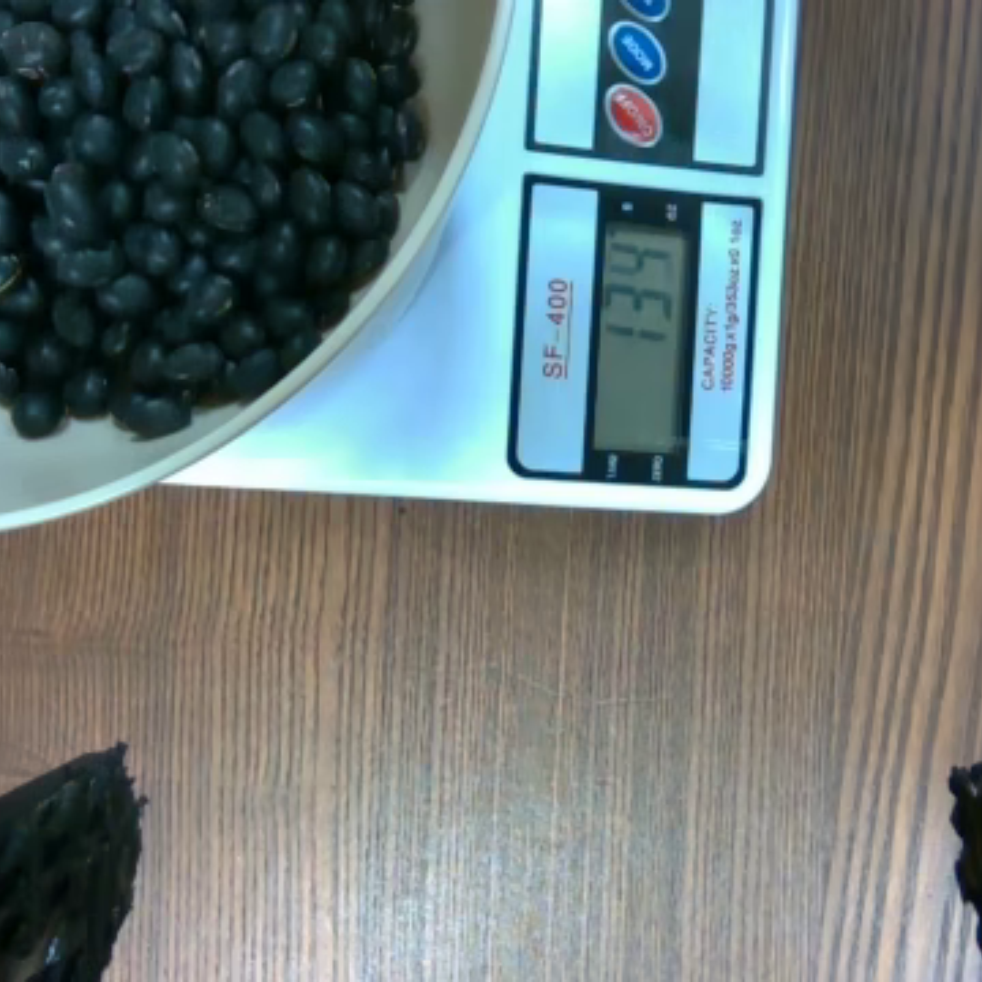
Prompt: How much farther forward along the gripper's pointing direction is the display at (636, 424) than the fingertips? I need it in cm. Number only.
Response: 11.8

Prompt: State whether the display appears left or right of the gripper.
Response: right

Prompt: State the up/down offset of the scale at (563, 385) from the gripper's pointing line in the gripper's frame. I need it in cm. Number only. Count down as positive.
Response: -0.6

